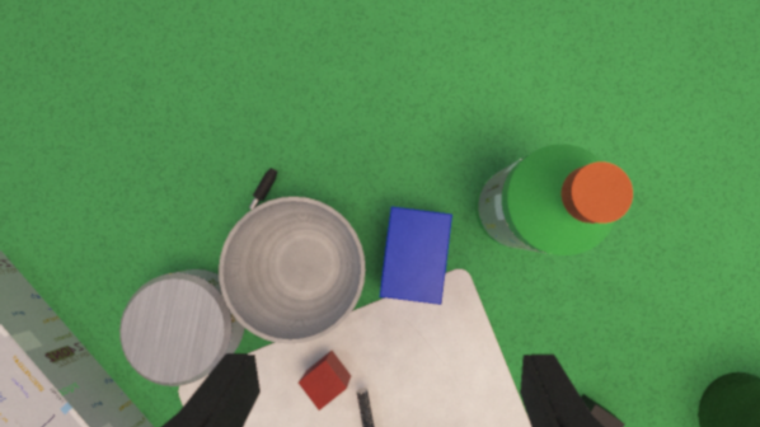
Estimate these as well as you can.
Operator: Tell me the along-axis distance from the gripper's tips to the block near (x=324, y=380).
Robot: 13.6 centimetres
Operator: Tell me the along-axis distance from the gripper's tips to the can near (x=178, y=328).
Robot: 14.1 centimetres
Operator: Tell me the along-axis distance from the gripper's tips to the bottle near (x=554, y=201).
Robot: 9.2 centimetres
